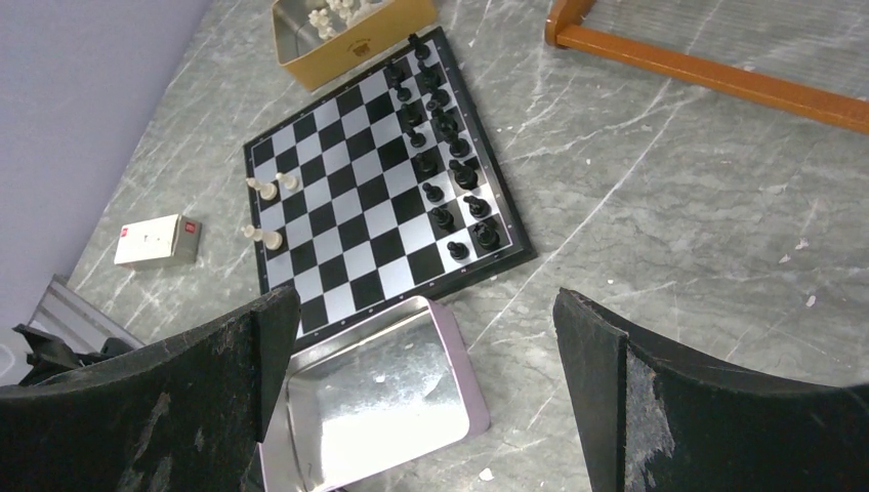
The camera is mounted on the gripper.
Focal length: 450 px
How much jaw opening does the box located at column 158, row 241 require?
It measures about 6.0 centimetres.

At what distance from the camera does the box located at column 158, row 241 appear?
That's 53.9 centimetres.

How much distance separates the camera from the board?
43.5 centimetres.

